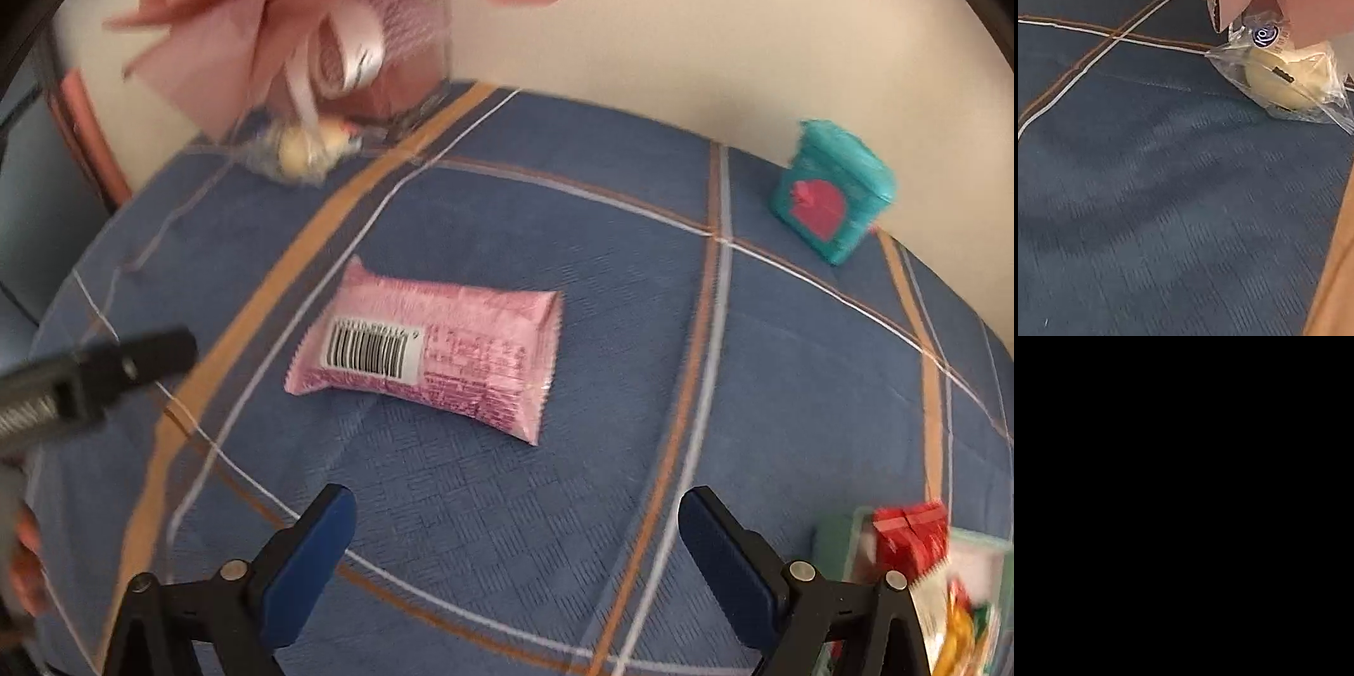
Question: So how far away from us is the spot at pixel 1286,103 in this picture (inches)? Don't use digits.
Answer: Eight inches.

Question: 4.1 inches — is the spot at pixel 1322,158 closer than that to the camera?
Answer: No.

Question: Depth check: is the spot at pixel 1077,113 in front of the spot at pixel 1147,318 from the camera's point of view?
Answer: No.

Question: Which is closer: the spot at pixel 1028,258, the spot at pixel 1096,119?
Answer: The spot at pixel 1028,258.

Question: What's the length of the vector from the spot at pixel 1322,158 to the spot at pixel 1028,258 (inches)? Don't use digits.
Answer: Six inches.

